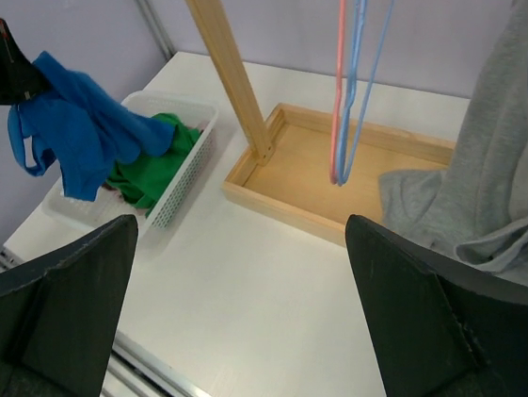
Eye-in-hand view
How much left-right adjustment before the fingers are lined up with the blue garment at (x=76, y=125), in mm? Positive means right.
-232

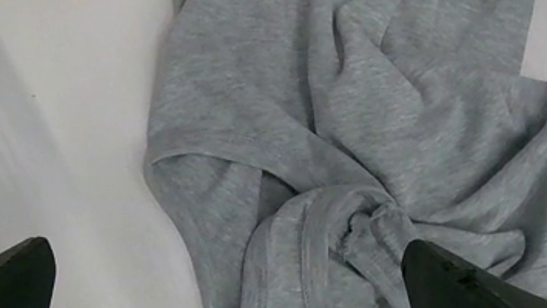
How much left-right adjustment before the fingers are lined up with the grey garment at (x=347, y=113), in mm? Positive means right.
60

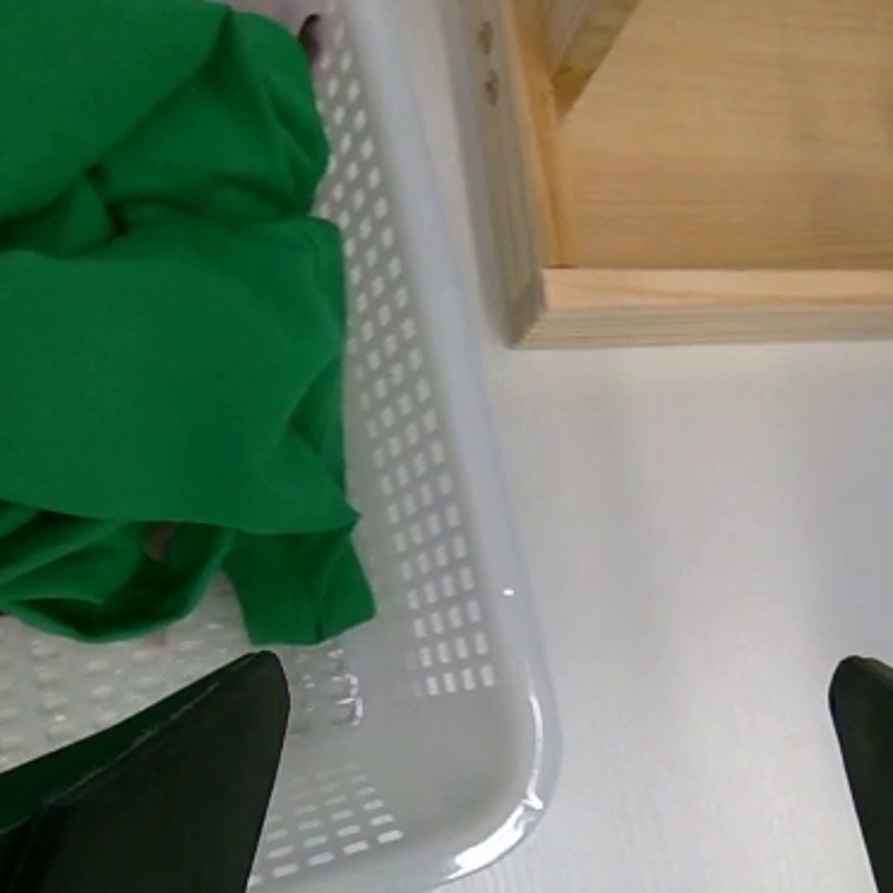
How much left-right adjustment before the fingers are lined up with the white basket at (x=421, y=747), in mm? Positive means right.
-54

